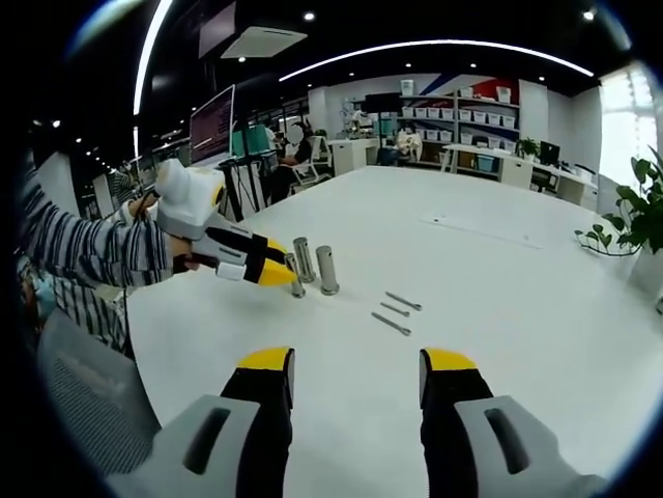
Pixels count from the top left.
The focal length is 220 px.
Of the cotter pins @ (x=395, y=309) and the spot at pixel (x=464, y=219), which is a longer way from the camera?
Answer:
The more distant is the spot at pixel (x=464, y=219).
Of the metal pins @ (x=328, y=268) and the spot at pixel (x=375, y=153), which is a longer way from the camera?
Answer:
The more distant is the spot at pixel (x=375, y=153).
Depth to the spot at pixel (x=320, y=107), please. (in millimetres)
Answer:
The camera is 5123 mm from the spot at pixel (x=320, y=107).
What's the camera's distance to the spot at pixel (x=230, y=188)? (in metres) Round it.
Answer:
0.75 m.
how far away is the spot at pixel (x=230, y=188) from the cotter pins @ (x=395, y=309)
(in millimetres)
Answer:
They're about 779 mm apart.
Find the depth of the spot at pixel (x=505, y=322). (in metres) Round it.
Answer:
The depth is 0.21 m.
